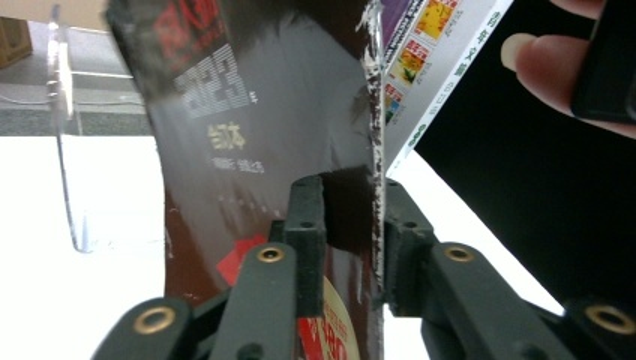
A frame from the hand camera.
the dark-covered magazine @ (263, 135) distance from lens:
13.0 cm
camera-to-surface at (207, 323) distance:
6.3 cm
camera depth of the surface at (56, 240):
26.0 cm
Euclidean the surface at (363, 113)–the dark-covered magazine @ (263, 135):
6.2 cm
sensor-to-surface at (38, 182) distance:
29.5 cm
